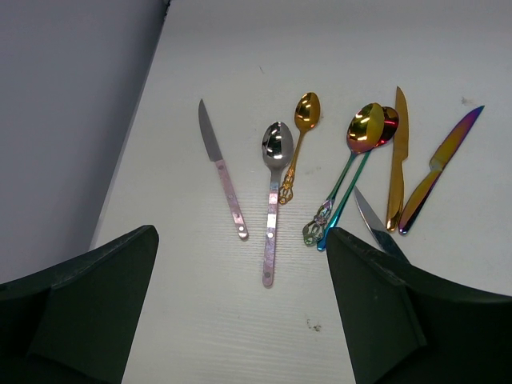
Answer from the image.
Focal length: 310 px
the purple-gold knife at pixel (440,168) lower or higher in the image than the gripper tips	higher
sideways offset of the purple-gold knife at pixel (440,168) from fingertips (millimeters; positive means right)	231
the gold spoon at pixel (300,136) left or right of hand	right
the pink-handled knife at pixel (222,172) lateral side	left
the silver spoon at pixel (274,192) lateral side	right
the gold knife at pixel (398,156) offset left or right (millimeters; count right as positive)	187
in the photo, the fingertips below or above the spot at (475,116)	below
